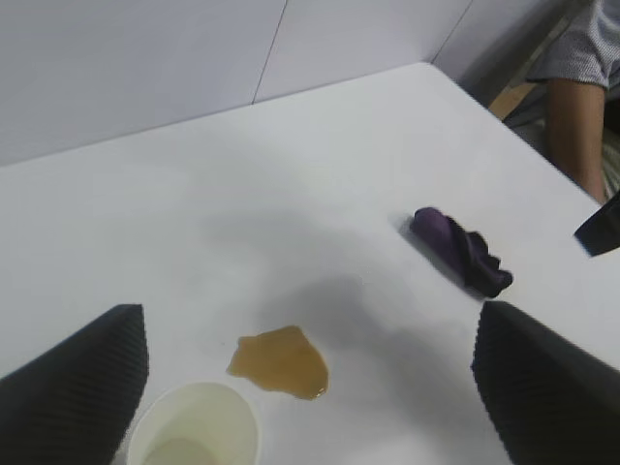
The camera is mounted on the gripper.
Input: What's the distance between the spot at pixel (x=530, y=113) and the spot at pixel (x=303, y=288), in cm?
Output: 79.7 cm.
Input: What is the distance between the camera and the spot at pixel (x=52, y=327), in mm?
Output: 396 mm.
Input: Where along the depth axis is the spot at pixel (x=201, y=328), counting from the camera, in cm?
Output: 42.9 cm.
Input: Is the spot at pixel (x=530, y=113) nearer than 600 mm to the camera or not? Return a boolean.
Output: False
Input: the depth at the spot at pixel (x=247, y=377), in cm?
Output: 41.3 cm.
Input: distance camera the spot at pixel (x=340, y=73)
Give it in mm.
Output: 730 mm.
